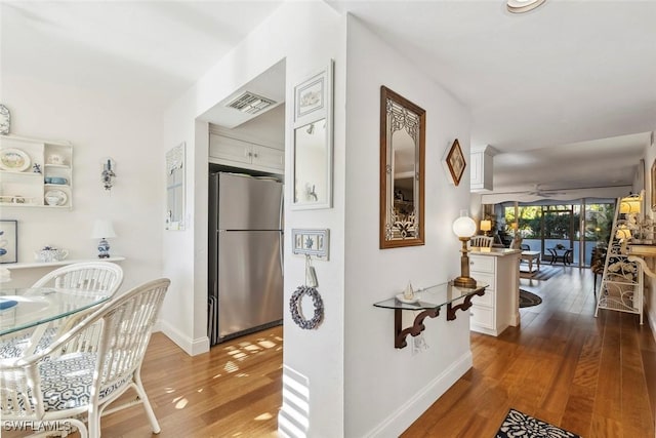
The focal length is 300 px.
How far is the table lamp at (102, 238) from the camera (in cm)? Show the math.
Edge pixels: (103, 219), (103, 258)
Real span ≈ 37.0 cm
Span in the image = 258 - 219 = 39 px
Depth = focal length · real span / span in the image = 300 · 37.0 / 39 = 284.6 cm
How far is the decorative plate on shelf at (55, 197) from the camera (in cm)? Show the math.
Edge pixels: (44, 197), (68, 197)
Real span ≈ 21.7 cm
Span in the image = 68 - 44 = 24 px
Depth = focal length · real span / span in the image = 300 · 21.7 / 24 = 271.2 cm
